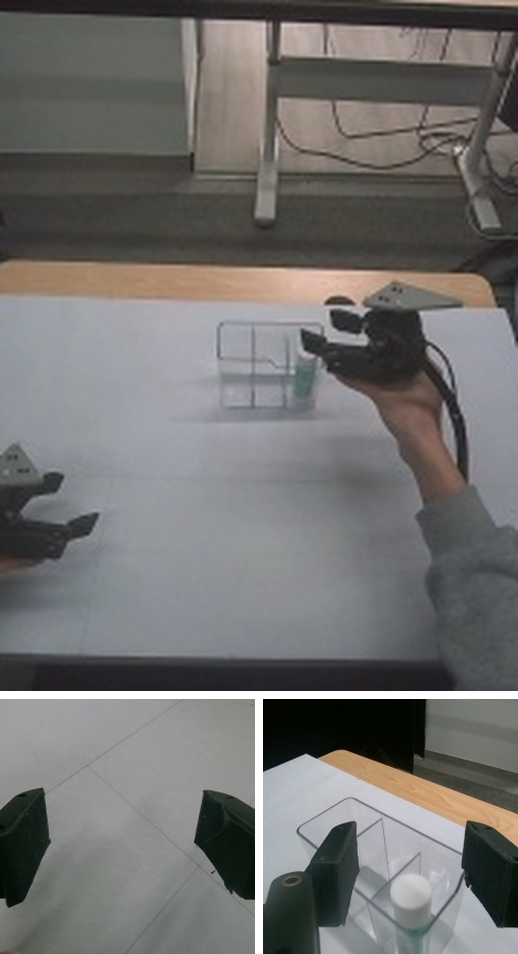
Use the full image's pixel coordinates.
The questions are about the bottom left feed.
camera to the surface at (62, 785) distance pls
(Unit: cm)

Roughly 14.1 centimetres.

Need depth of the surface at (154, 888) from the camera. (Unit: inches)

About 4.9 inches.

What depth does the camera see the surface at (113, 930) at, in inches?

It's 4.4 inches away.

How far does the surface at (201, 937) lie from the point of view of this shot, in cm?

The surface at (201, 937) sits about 11.7 centimetres away.

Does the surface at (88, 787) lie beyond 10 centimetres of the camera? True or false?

true

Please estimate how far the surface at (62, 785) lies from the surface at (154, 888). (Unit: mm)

Around 82 millimetres.

